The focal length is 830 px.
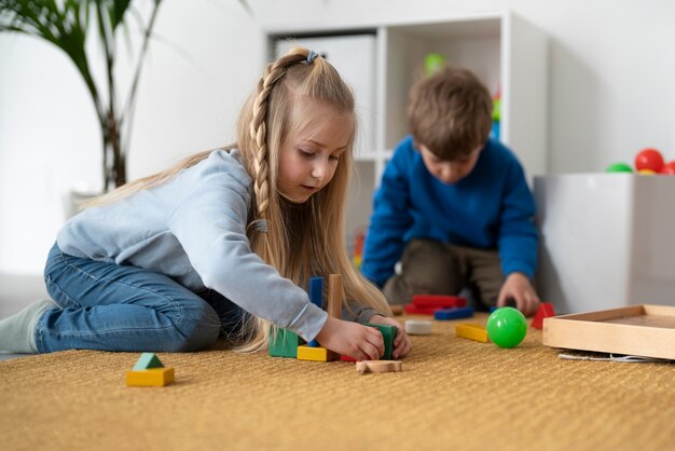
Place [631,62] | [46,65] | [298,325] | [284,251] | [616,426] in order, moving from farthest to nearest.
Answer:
[46,65] > [631,62] > [284,251] > [298,325] > [616,426]

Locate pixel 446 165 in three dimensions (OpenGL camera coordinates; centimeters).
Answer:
(24, 13, -181)

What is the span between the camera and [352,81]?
2287 millimetres

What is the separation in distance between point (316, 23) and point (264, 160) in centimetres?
118

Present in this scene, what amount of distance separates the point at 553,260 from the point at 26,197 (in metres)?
2.09

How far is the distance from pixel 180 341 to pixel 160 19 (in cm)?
183

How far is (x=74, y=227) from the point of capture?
1326 mm

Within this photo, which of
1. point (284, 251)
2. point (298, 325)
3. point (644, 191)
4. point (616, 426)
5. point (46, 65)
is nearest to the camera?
point (616, 426)

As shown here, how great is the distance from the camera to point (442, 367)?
109cm

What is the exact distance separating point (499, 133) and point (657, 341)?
3.61 feet

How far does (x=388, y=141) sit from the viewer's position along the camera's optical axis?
230 centimetres

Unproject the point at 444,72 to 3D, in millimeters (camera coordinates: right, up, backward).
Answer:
(241, 343, -1868)

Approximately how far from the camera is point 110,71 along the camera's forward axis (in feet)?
6.73

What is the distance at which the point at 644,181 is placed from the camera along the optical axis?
176cm

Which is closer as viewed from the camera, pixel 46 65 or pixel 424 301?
pixel 424 301

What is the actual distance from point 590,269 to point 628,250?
3.8 inches

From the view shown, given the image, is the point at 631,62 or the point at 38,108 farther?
the point at 38,108

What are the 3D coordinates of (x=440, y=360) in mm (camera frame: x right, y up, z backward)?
(142, -187, -1147)

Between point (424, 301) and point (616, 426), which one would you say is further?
point (424, 301)

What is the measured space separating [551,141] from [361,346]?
1.40 m

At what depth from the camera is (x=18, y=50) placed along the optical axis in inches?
122

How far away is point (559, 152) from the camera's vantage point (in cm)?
229

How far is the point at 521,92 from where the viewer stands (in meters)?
2.12
